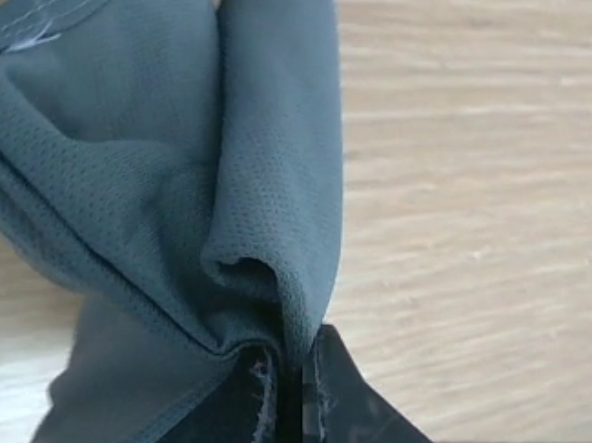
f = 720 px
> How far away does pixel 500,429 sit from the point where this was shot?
482 millimetres
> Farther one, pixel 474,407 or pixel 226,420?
Pixel 474,407
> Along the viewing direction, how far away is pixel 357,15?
382 millimetres
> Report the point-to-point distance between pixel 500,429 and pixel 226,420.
436 millimetres
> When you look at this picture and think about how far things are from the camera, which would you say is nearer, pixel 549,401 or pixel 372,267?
Pixel 372,267
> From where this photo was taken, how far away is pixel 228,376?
105 millimetres
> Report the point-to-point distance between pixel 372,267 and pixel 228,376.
310 millimetres
